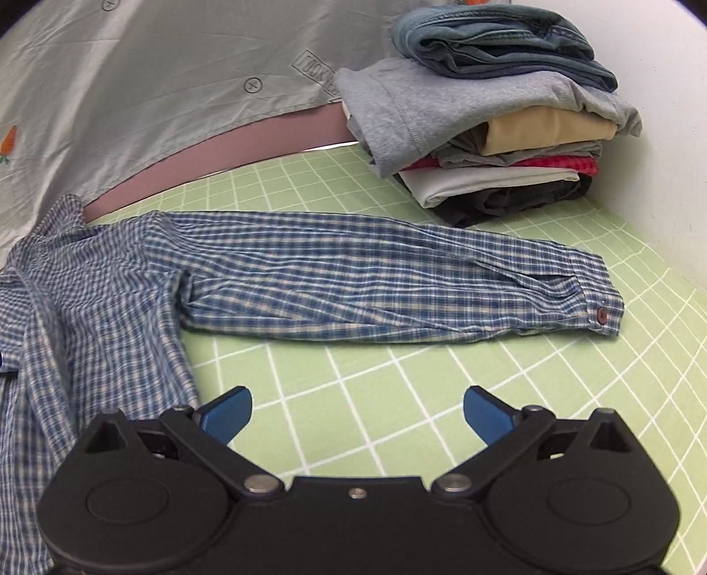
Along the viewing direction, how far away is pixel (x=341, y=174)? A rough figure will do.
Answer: Roughly 41cm
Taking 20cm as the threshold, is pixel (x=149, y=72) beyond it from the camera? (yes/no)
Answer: Yes
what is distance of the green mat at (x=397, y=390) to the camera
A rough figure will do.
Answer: Roughly 19cm
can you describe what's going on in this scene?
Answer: a blue and white checkered shirt is lying on a light green surface with a white grid pattern, with one sleeve stretched out to the right. a stack of folded clothes sits at the back right, next to a grey fabric with small carrot prints. a black gripper with blue pads is open at the bottom of the view.
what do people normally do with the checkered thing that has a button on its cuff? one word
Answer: wear
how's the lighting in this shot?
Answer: bright and fairly even
